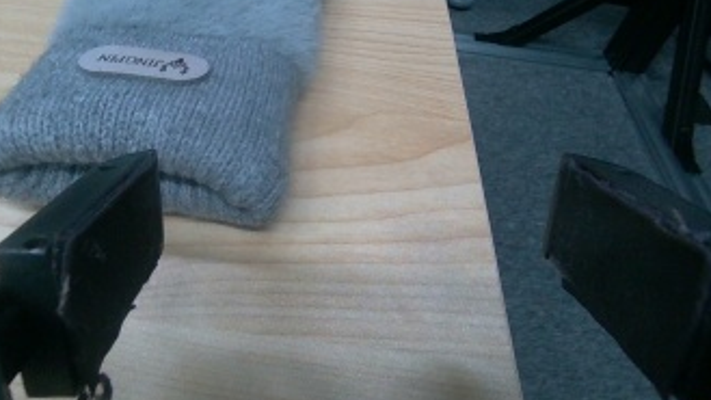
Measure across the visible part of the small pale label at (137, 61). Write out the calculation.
True size ≈ 3.7 cm
Edge pixels: (81, 56), (208, 69)
Size in pixels = √((208 − 81)² + (69 − 56)²) = 128 px
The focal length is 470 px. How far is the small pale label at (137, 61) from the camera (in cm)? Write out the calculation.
Depth = focal length × true size / size in pixels = 470 × 3.7 / 128 = 13.6 cm
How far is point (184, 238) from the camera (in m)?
0.136
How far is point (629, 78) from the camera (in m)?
1.235
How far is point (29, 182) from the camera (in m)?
0.127
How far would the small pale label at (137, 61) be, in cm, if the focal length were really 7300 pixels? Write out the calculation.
Depth = focal length × true size / size in pixels = 7300 × 3.7 / 128 = 211.0 cm
